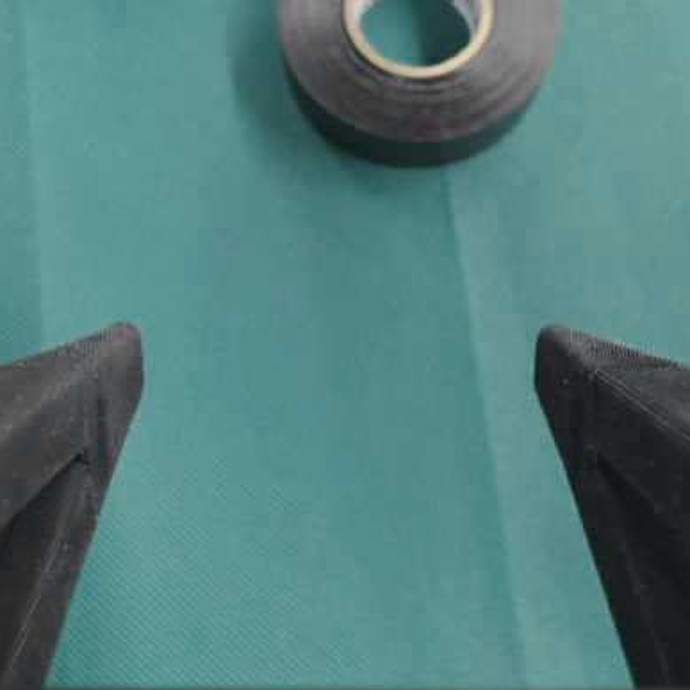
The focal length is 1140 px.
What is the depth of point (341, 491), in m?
0.271
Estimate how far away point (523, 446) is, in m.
0.274
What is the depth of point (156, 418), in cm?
27.7
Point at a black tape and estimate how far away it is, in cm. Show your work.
Pixel: (394, 118)
Edge pixels: (279, 26), (558, 26)
Span in pixels = 558 - 279 = 279 px
Actual span ≈ 7.0 cm
Distance from the camera = focal length · actual span / span in pixels = 1140 · 7.0 / 279 = 28.6 cm
